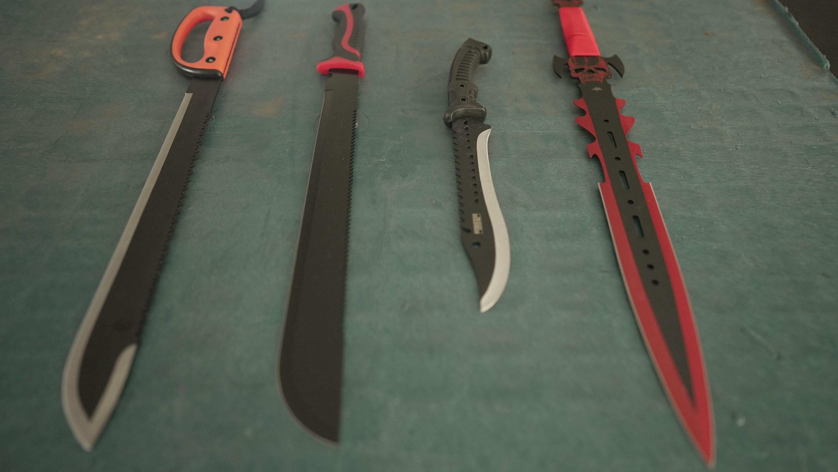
In reality, the red grip insert on handle near [212, 40] is 8 centimetres wide.
The width across the black textured grip near [466, 81] works out to 3 centimetres.
